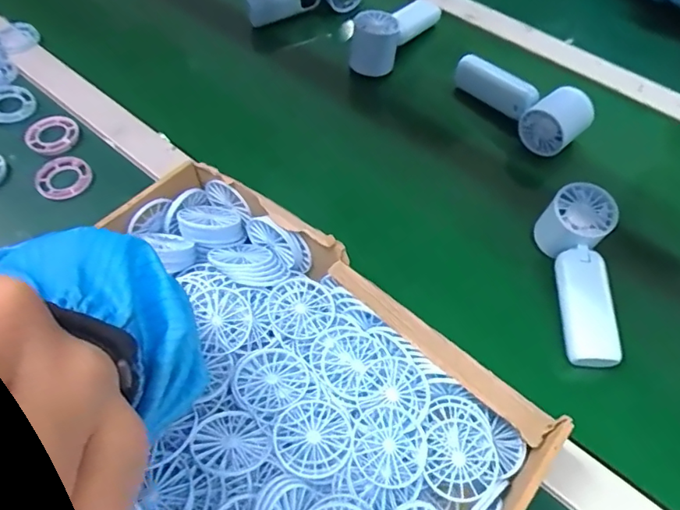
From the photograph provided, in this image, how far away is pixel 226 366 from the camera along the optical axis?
37.6 cm

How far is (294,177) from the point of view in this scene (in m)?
1.00

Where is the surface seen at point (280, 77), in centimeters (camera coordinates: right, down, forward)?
(-8.8, -26.3, 78.6)

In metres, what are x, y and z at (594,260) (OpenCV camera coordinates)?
(0.217, 0.004, 0.453)

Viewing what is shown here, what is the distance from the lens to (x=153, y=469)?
317 mm

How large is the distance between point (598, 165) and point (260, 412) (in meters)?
0.75

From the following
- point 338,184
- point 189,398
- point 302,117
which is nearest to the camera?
point 189,398

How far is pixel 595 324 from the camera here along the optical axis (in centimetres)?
43.1

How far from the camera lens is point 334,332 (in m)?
0.39

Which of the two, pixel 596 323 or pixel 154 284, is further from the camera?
pixel 596 323

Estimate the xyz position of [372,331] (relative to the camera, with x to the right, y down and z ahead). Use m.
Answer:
(0.024, 0.057, 0.391)

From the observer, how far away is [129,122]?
54.8cm

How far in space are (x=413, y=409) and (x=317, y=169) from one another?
0.66 meters

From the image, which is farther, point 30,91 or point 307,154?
point 307,154

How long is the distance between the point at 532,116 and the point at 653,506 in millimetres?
366

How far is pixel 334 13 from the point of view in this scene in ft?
2.27

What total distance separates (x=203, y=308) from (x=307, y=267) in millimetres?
89

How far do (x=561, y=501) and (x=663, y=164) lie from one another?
0.66m

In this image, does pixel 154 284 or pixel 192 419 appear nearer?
pixel 154 284

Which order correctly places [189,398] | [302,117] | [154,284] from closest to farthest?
[154,284] → [189,398] → [302,117]

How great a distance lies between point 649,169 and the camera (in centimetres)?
84.0

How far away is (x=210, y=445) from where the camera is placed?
0.34 metres

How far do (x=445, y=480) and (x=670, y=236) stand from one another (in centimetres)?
70.5
